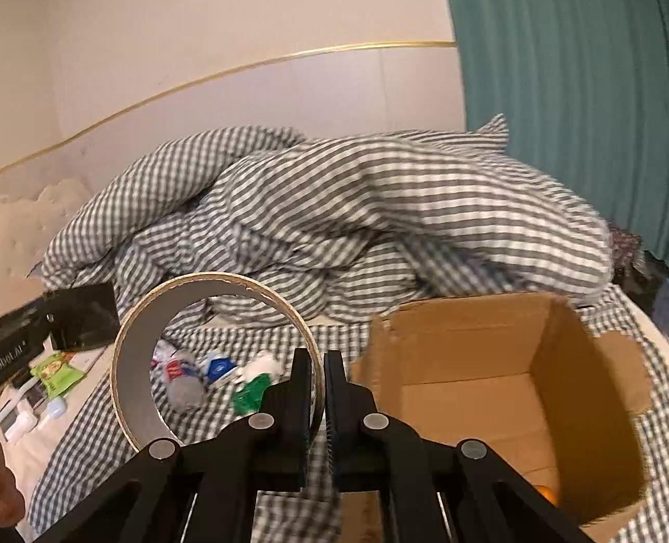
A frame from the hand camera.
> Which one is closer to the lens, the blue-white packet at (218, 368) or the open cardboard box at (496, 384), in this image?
the open cardboard box
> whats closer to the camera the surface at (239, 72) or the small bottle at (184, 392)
the small bottle at (184, 392)
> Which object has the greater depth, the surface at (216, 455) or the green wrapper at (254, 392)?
the green wrapper at (254, 392)
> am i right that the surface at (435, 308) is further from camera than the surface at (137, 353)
yes
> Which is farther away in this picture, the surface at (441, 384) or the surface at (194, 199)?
the surface at (194, 199)
